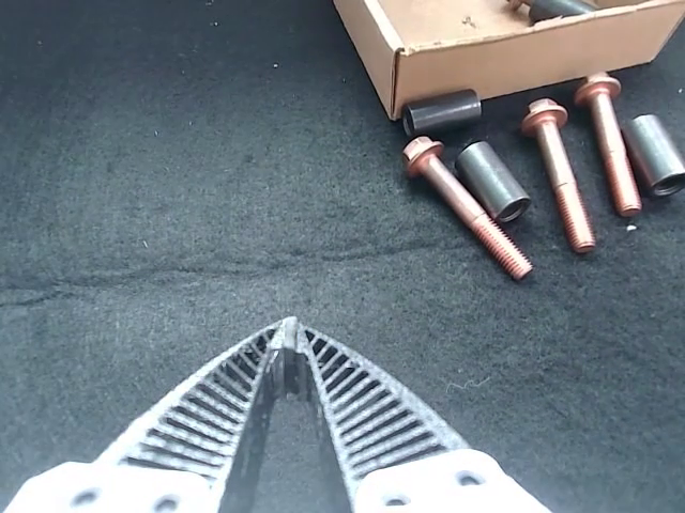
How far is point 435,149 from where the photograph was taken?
20.8 centimetres

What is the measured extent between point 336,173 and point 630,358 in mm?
138

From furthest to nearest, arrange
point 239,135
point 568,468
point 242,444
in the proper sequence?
point 239,135 > point 568,468 > point 242,444

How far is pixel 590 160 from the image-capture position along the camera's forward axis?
22.3cm

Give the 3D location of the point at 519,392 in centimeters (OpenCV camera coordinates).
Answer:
(6.6, 5.1, 17.3)

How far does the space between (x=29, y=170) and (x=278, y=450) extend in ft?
0.56

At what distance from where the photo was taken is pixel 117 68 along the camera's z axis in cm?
25.7

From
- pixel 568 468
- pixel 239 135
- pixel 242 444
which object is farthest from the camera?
pixel 239 135

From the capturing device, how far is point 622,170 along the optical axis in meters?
0.21

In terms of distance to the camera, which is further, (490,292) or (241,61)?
(241,61)

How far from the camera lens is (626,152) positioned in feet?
0.72

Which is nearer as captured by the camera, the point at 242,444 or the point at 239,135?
the point at 242,444

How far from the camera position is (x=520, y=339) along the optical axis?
7.20 inches

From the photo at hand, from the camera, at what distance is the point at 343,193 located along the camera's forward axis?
0.711 ft

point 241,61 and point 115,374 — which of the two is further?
point 241,61

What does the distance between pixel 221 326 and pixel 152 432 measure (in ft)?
0.33

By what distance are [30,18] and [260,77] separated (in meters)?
0.14

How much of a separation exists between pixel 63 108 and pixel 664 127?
11.08 inches

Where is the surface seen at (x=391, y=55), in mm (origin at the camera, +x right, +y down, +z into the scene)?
(25, -83, 209)

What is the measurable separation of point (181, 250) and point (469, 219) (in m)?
0.12

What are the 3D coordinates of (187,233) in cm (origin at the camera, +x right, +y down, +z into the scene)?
(-6.2, -0.7, 20.7)

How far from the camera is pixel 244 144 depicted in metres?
0.23

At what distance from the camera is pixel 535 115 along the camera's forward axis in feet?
0.72
